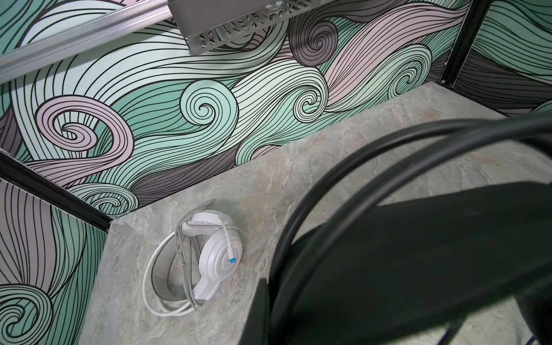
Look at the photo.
Find the depth of pixel <486, 107>. In inches, please. A rough figure will do. Format: JSON
Answer:
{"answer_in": 21}
i need the depth for pixel <325, 144>
In inches, please. A rough figure will do. Format: JSON
Answer:
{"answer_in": 23}
Camera distance of pixel <208, 261>? In inches, please. A rough figure will do. Format: JSON
Answer:
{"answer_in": 14}
What's the camera depth reading for pixel <209, 295>? In inches, please. A rough figure will do. Format: JSON
Answer:
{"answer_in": 15}
Figure out whether pixel <260, 79> or pixel <99, 255> is nearer the camera. Format: JSON
Answer:
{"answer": "pixel <260, 79>"}
How far from the camera would you say pixel <294, 218> is? In inches, please. A rough figure will do. Format: JSON
Answer:
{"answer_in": 3}
